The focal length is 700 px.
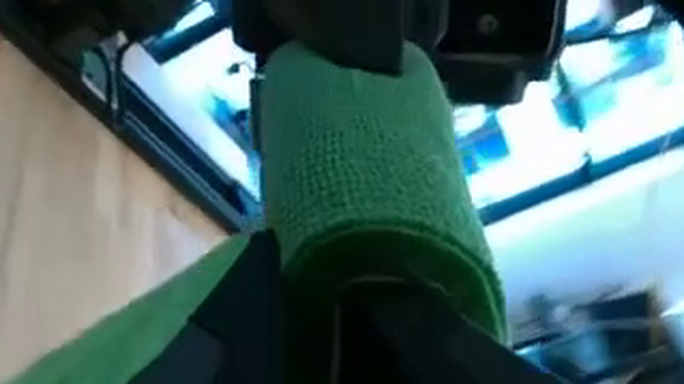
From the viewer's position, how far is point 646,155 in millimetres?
4389

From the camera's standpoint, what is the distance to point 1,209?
471mm

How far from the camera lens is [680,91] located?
4.28m

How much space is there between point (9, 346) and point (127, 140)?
0.29 metres

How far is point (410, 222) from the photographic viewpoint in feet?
0.31

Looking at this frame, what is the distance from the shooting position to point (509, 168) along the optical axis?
450.4 centimetres

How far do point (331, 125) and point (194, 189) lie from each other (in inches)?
26.14

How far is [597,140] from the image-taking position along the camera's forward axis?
439.8 centimetres

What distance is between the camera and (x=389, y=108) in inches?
4.88

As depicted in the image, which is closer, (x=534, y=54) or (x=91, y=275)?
(x=534, y=54)

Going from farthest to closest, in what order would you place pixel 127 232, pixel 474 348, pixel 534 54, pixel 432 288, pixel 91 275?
pixel 127 232
pixel 91 275
pixel 534 54
pixel 432 288
pixel 474 348

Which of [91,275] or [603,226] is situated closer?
[91,275]

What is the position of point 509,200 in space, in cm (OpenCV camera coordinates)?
(102.7, 4.4, 455.6)

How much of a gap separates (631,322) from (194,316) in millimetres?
3907

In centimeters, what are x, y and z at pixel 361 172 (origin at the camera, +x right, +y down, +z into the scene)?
(0.3, -0.3, 10.5)

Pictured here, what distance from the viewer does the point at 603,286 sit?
460.2cm

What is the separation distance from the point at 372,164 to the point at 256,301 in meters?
0.03

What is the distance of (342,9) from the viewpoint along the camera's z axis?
0.15 m

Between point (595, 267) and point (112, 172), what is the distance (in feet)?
14.29

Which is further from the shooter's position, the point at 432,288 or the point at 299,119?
the point at 299,119

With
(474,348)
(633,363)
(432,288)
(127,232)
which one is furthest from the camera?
(633,363)

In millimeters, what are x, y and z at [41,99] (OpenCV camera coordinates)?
(-260, -79, 569)
